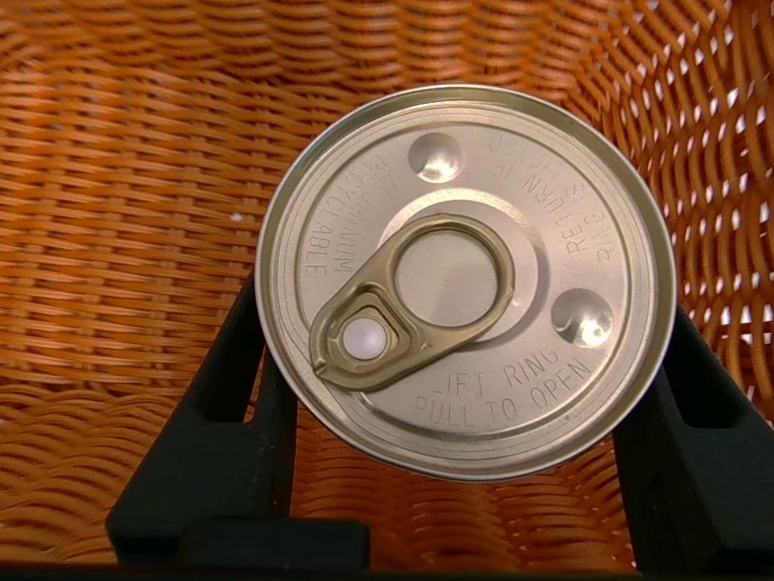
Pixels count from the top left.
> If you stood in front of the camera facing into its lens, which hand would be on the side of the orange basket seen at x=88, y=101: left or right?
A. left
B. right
B. right
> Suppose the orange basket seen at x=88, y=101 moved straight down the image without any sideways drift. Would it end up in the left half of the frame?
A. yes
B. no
A. yes
